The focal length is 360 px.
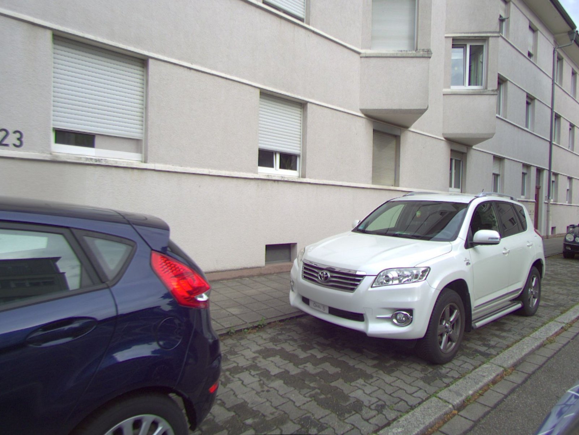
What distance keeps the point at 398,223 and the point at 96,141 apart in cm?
463

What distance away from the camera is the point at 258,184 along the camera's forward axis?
21.9 ft

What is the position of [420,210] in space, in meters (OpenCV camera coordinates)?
(1.77, -0.09, 4.85)

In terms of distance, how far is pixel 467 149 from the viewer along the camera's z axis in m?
12.1

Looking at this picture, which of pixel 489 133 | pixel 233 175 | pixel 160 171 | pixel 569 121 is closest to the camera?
pixel 160 171

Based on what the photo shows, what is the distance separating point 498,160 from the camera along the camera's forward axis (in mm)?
14063

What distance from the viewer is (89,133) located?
498 cm

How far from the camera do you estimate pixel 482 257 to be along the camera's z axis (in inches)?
154

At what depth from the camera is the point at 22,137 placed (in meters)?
4.35

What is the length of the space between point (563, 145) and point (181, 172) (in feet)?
71.4

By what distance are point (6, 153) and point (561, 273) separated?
10.8 meters

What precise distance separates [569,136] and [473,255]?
867 inches

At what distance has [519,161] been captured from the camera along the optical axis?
1516 cm

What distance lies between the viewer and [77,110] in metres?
4.87

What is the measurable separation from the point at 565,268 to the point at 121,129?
34.5ft

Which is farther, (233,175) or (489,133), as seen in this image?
(489,133)

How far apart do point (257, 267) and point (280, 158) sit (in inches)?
95.0

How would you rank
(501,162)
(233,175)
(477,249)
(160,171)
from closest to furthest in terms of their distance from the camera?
(477,249) → (160,171) → (233,175) → (501,162)

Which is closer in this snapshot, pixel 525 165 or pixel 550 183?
pixel 525 165

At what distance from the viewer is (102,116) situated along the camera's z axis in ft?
16.8

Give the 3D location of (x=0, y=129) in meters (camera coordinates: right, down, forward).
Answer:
(-3.39, -0.99, 4.22)

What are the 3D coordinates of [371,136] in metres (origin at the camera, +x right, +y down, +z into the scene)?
(2.00, -1.90, 8.74)

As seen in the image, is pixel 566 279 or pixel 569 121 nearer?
pixel 566 279
